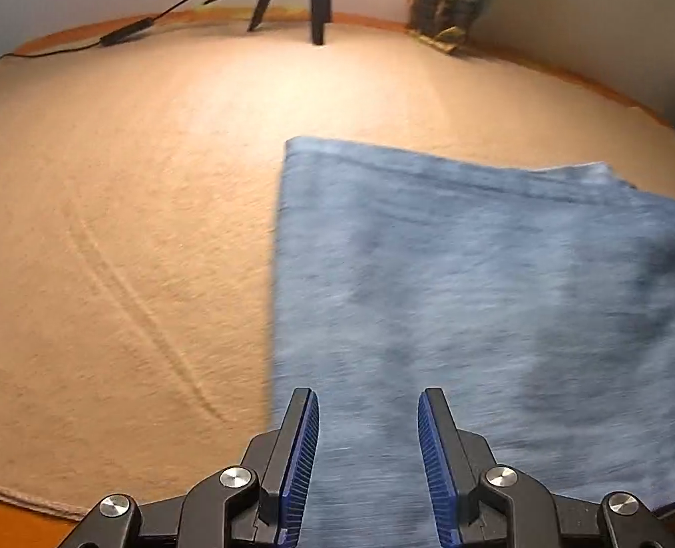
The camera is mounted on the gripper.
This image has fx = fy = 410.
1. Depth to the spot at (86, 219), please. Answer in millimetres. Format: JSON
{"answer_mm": 235}
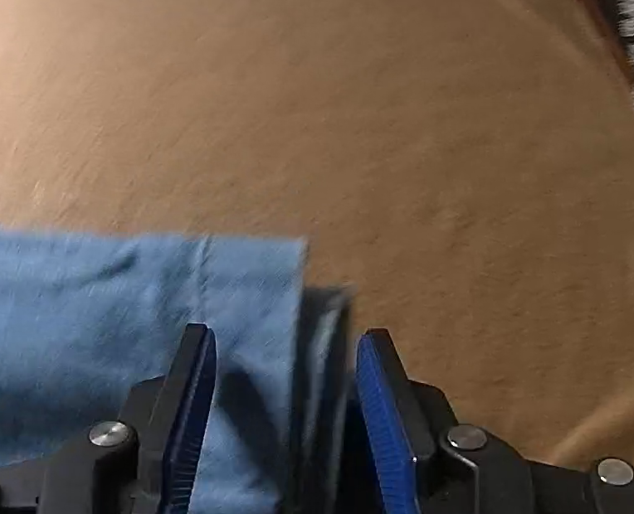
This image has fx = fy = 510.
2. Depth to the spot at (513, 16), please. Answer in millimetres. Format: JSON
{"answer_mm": 317}
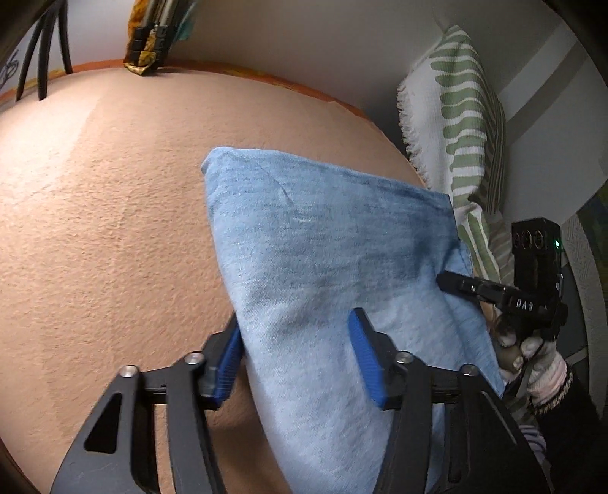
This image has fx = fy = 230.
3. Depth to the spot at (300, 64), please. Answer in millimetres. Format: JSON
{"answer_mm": 368}
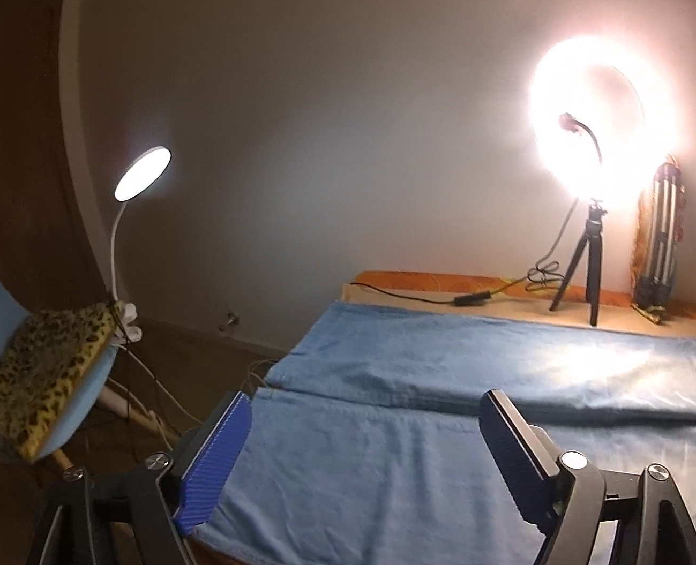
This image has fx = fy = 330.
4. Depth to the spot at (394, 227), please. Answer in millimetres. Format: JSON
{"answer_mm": 711}
